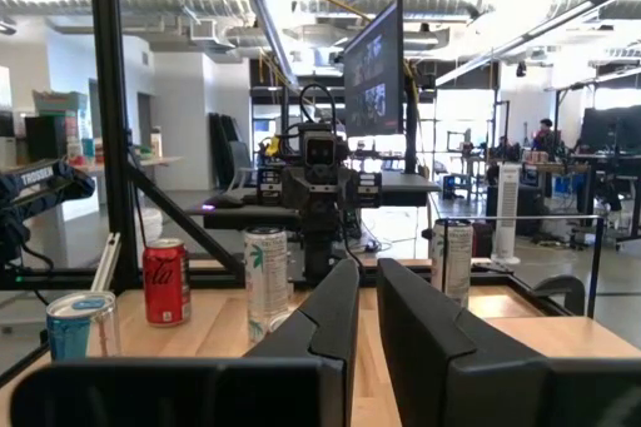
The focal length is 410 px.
Input: How long is the canned beverage at (167, 291), measured along its longest visible side? Answer in a sentence.
Output: The true length of the canned beverage at (167, 291), not its pixel size, is 5.0 inches.
Input: What's the depth of the white can at (264, 238) in this frame? Answer in a sentence.
Output: Seen from the camera, the white can at (264, 238) lies at a depth of 21.0 inches.
Input: Tell me the width of the canned beverage at (167, 291) in the real world. Answer in a sentence.
Output: The width of the canned beverage at (167, 291) is 2.4 inches.
Input: Find the distance between the canned beverage at (167, 291) and the camera. Answer in a sentence.
Output: Along the camera's viewing axis, the canned beverage at (167, 291) is 23.0 inches out.
